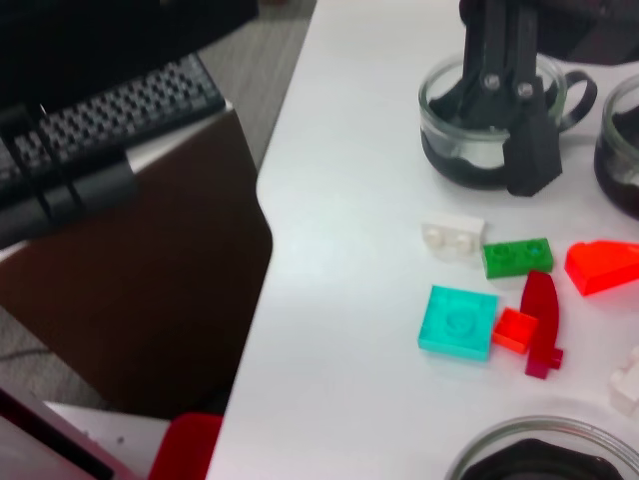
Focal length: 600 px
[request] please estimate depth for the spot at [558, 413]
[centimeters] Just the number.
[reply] 25.6
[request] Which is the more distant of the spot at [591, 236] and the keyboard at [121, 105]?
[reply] keyboard at [121, 105]
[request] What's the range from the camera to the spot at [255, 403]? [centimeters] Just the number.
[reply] 28.6
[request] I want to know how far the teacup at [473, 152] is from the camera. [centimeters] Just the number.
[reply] 30.8
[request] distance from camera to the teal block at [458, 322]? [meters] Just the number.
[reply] 0.282
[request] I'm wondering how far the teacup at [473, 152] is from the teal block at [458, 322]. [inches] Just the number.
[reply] 3.5
